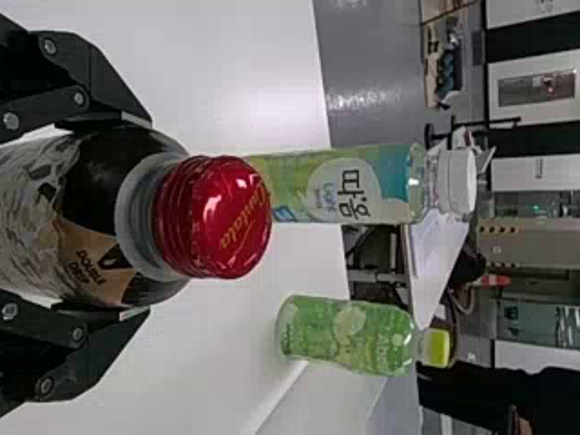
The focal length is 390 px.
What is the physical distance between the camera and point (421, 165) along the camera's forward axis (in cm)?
24.2

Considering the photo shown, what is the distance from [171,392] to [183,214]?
0.700ft

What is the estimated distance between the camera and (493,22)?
7223 mm

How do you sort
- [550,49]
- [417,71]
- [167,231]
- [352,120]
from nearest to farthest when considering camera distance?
[167,231] < [352,120] < [417,71] < [550,49]

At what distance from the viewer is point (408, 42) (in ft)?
12.414

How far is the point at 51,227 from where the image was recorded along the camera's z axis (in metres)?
0.122

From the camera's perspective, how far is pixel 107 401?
0.760 feet

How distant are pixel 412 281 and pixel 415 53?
137.82 inches

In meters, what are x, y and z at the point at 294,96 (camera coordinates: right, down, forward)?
(0.005, -0.124, 0.403)

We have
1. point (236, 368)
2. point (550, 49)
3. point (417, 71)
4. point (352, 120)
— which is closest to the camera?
point (236, 368)

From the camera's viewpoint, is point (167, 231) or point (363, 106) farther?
point (363, 106)

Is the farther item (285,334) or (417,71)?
(417,71)

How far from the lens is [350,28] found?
2.769 metres

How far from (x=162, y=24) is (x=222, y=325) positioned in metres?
0.220

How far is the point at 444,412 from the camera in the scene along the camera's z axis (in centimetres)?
205.2

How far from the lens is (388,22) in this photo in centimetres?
334.9

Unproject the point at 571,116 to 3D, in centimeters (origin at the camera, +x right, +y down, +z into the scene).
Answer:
(533.4, -190.8, 701.9)

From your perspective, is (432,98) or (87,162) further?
(432,98)

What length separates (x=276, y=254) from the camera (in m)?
0.377

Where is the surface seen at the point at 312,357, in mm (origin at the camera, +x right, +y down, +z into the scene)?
(21, 129, 359)

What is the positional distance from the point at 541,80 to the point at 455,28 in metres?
3.670

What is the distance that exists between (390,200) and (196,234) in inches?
6.45

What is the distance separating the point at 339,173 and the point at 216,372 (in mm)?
182
